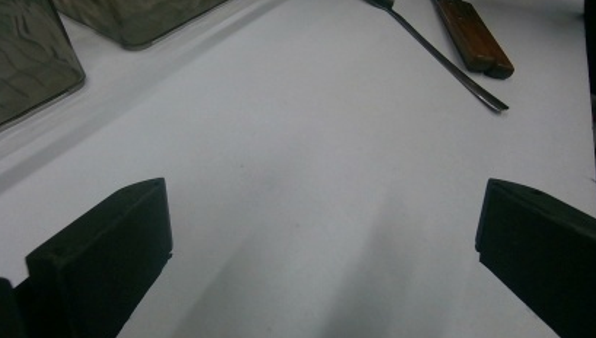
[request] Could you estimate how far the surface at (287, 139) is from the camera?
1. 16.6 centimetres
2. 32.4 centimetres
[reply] 1.
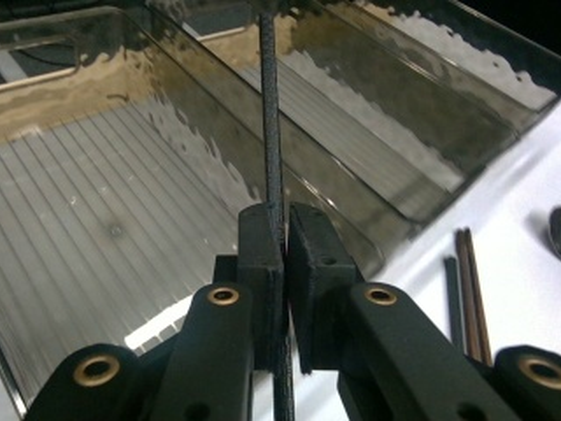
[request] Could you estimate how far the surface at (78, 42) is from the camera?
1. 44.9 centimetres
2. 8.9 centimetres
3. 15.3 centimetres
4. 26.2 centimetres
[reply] 4.
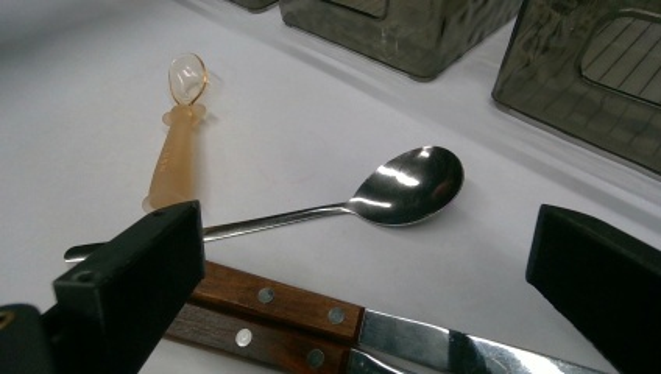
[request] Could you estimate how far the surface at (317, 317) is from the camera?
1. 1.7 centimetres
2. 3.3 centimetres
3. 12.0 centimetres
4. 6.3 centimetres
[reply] 3.
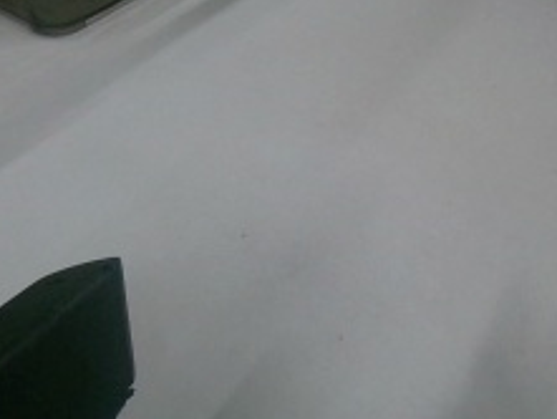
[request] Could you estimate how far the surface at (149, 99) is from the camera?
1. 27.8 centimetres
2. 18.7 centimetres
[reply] 2.
